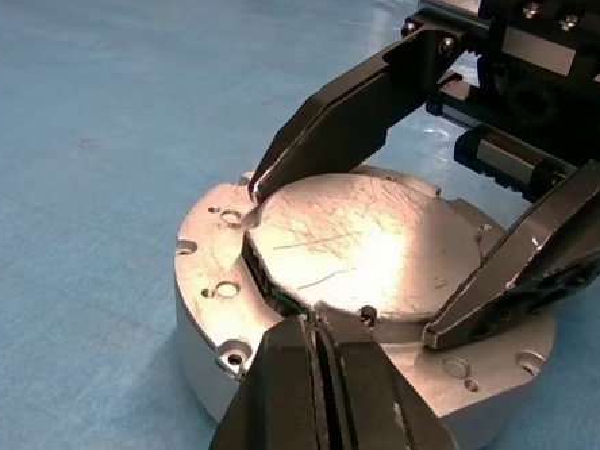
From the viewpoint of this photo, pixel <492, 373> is 108 millimetres away.
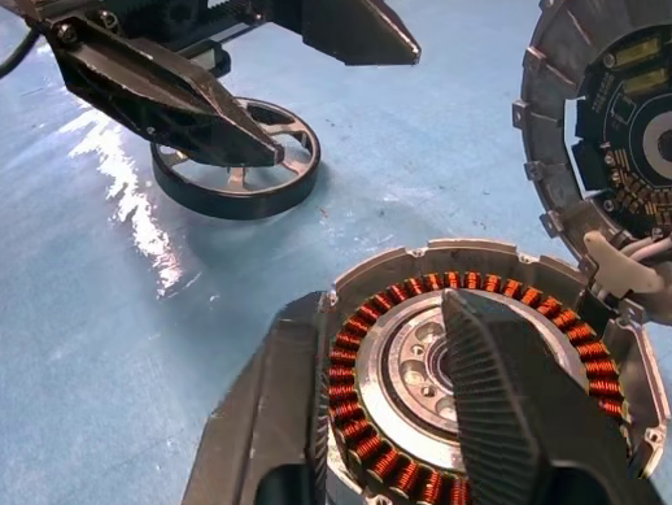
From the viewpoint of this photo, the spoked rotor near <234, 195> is 239 millimetres away.
